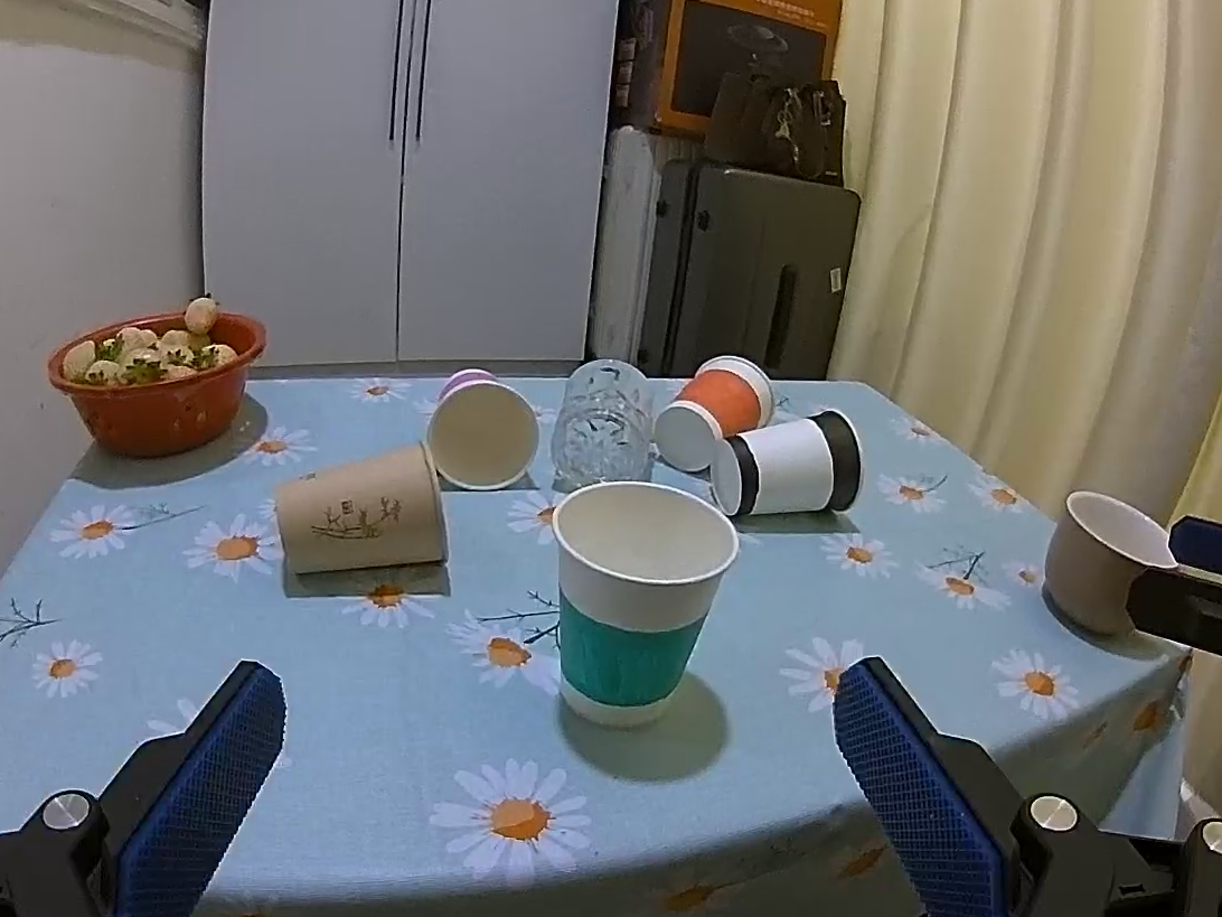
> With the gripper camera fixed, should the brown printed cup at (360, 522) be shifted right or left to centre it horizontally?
right
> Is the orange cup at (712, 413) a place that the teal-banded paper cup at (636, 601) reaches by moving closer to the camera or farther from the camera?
farther
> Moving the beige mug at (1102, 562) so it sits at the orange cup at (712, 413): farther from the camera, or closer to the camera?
farther
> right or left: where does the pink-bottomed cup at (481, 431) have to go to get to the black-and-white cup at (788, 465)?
right
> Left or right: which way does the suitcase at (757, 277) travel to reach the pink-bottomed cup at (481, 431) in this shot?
left
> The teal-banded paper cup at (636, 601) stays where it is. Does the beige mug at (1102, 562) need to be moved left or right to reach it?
left
